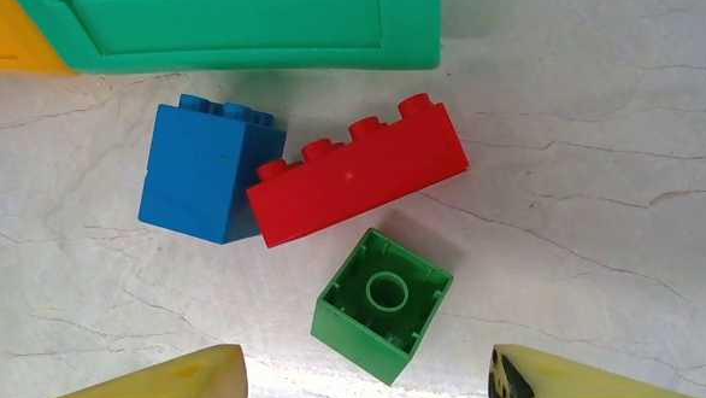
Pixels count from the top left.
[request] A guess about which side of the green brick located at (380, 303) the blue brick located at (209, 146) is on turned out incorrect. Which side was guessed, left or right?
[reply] Right.
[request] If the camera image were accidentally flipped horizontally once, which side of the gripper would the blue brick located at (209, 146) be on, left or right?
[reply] Right.
